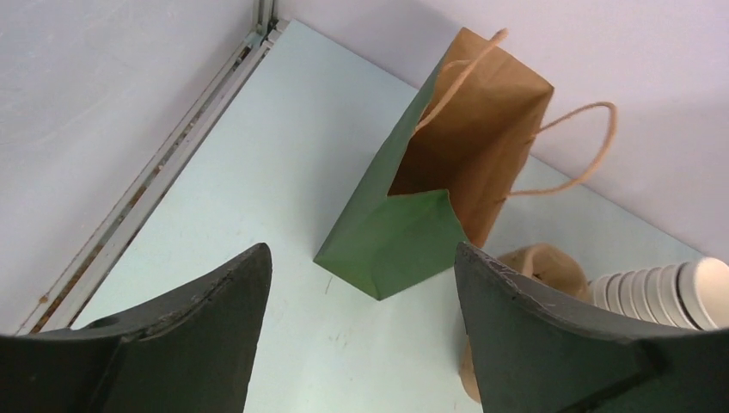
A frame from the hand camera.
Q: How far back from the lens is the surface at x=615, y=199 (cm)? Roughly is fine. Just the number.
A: 72
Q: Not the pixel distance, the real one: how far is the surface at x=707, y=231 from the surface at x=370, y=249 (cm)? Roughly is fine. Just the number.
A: 73
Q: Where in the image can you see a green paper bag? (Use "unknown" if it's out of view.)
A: x=404, y=232
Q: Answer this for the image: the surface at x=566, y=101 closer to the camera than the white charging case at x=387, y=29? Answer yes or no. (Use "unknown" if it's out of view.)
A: unknown
